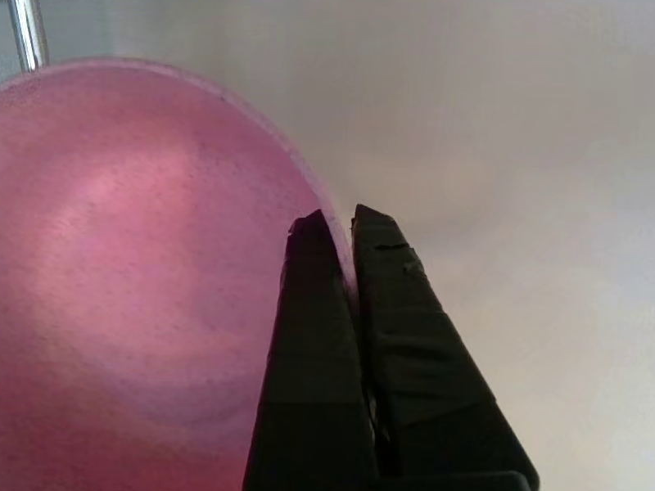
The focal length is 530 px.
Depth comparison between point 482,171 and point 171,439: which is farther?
point 482,171
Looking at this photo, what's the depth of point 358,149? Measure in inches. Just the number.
8.5
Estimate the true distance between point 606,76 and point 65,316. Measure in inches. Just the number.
7.4
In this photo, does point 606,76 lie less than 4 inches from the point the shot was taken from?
No.
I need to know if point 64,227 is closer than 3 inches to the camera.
No.
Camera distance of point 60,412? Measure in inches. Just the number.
6.2
